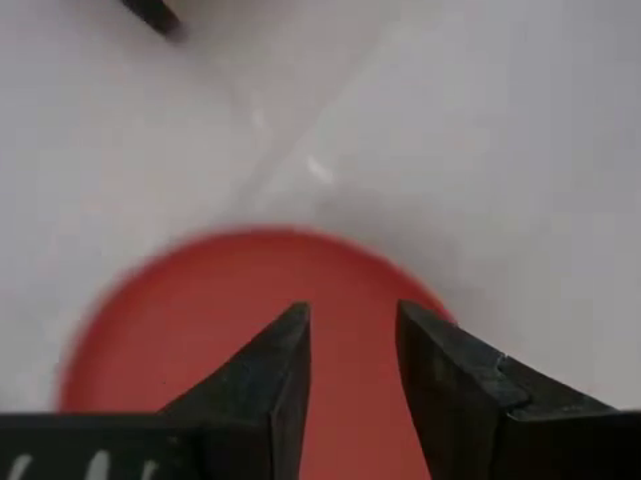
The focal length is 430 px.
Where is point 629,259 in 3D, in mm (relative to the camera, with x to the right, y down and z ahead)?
(157, 10, 218)

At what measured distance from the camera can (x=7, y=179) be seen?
0.761 feet

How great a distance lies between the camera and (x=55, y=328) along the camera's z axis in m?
0.238

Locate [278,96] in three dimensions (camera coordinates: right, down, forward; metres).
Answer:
(-0.022, -0.073, 0.220)

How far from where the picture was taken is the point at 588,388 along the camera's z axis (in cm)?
22.5

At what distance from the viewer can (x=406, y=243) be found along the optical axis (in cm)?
22.4

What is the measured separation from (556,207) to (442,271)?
0.065m

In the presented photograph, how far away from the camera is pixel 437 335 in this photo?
0.264 ft

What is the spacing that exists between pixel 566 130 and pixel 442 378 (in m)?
0.190

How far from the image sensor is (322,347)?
0.229 meters

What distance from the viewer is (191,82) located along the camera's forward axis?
0.222m

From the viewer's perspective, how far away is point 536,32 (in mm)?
211

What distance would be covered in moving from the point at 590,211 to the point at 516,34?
96 millimetres

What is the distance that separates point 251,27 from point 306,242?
0.112 m
